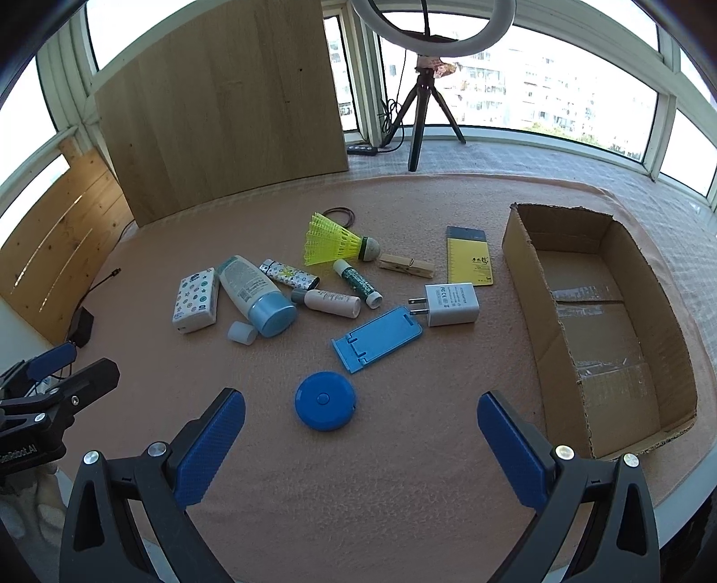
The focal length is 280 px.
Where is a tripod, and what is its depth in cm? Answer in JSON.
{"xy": [424, 88], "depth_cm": 35.3}
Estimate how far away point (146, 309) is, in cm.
33.2
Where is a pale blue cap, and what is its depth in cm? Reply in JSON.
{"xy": [272, 314], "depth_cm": 25.1}
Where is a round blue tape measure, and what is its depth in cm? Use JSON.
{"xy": [325, 402], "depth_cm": 21.2}
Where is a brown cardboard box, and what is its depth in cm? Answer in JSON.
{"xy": [568, 280], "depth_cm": 24.9}
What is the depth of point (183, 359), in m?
0.271
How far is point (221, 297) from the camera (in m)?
0.316
